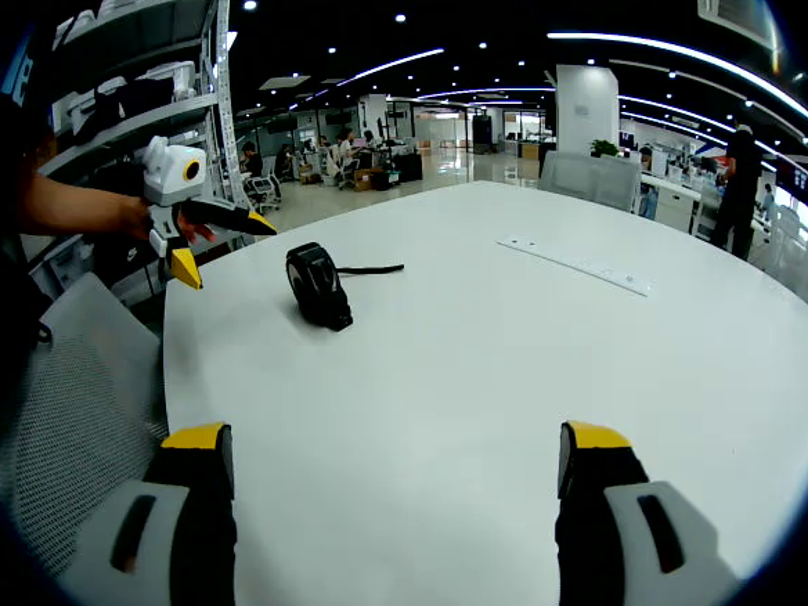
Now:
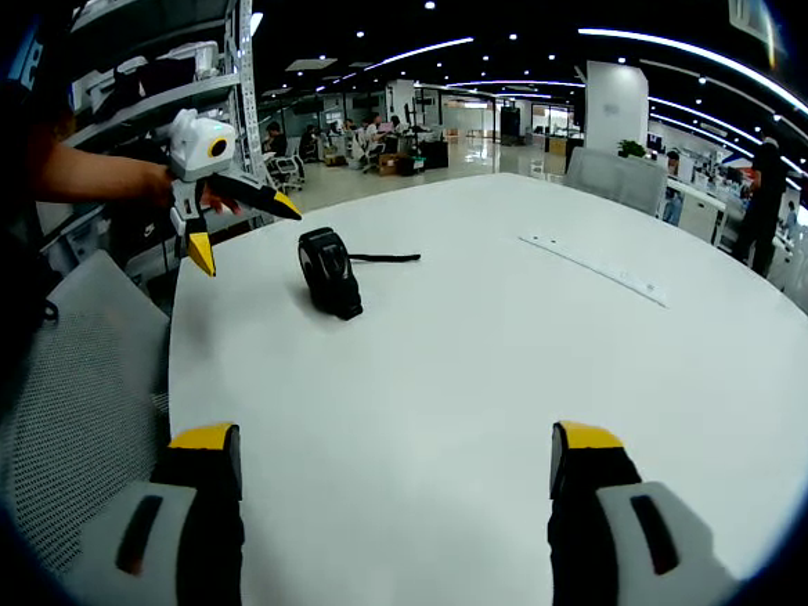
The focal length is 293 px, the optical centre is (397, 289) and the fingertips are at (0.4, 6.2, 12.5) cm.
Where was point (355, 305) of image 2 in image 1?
[346, 316]
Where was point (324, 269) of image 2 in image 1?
[313, 282]
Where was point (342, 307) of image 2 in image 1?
[333, 319]
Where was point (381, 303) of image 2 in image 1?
[369, 314]
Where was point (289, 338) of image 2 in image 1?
[280, 352]
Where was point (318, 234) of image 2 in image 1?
[306, 249]
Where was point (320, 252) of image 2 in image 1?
[309, 266]
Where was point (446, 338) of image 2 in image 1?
[436, 342]
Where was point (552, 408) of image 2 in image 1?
[547, 405]
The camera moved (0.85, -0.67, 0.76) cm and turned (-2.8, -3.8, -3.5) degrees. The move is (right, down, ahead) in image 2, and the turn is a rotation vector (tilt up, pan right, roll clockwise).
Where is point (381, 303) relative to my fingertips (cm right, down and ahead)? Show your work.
In image 1: (369, 314)
Lens distortion: small
Corrected for the turn = (369, 314) rotated by (2.8, 3.8, 3.5) degrees = (388, 298)
Shift in x = 388 − 381 = 7 px, too small to triangulate
Estimated depth ≈ 34.7 cm
Right of the camera = (x − centre x) × depth ÷ focal length = (381 − 397) × 34.7 ÷ 293 = -1.9 cm
Down from the camera = (y − centre y) × depth ÷ focal length = (303 − 289) × 34.7 ÷ 293 = 1.7 cm
From the fingertips = (right, down, depth) − fingertips = (-1.9, 1.7, 34.7) − (0.4, 6.2, 12.5) = (-2.3, -4.5, 22.2) cm
Between the fingers? no
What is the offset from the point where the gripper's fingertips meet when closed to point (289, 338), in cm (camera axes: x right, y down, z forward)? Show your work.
In image 1: (280, 352)
Lens distortion: too large to triangulate
Estimated depth ≈ 30.1 cm
Right of the camera ≈ -11.8 cm
Down from the camera ≈ 5.4 cm
From the fingertips = (right, down, depth) − fingertips = (-11.8, 5.4, 30.1) − (0.4, 6.2, 12.5) = (-12.2, -0.8, 17.6) cm
Between the fingers? no
